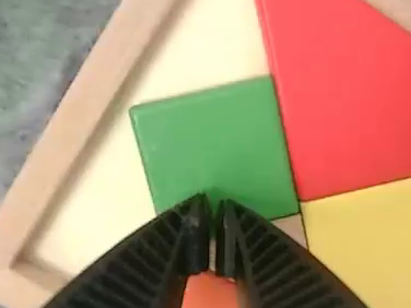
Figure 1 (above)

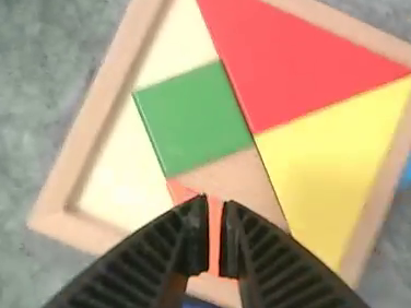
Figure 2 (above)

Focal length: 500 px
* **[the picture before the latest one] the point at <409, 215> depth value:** 0.13 m
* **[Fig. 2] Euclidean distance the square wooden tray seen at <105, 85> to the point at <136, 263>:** 0.10 m
